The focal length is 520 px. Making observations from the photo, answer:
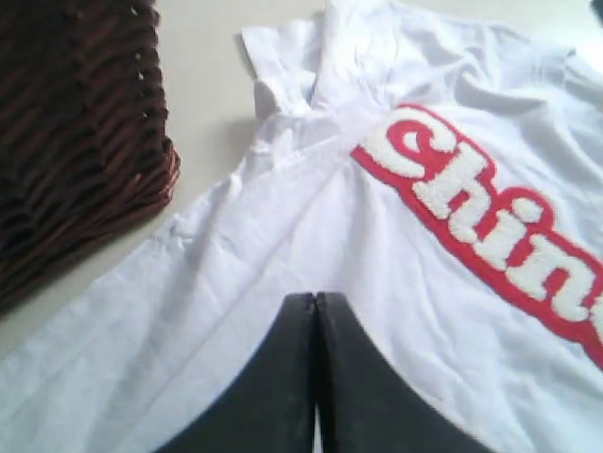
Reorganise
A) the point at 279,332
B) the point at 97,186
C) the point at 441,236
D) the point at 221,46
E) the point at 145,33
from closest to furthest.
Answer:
1. the point at 279,332
2. the point at 145,33
3. the point at 97,186
4. the point at 441,236
5. the point at 221,46

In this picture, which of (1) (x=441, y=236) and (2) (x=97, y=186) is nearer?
(2) (x=97, y=186)

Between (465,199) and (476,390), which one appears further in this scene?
(465,199)

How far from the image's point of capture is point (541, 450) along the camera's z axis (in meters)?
0.279

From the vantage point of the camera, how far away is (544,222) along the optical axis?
0.351 meters

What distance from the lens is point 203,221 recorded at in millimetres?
337

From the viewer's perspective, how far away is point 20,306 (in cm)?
30.0

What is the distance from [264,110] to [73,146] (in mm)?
150

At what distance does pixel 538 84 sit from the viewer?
422 mm

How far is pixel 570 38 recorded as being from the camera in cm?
46.5

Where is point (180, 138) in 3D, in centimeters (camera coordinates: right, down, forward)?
(-8.6, -6.3, 37.3)

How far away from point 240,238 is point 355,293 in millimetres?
79

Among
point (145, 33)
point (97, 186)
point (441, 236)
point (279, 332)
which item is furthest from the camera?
point (441, 236)

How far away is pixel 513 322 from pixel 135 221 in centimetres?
23.7

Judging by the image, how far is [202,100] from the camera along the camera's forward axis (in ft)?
1.292

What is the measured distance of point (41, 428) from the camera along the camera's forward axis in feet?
0.875

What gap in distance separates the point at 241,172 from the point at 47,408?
17.3cm

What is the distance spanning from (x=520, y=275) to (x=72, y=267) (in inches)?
10.64

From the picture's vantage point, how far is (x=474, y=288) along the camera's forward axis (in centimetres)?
32.3

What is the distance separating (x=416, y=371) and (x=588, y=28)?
1.229 feet

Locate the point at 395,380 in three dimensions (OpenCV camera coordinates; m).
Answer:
(0.014, 0.023, 0.082)

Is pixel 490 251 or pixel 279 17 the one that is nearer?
pixel 490 251

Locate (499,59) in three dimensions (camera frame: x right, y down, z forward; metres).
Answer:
(0.167, -0.141, 0.436)
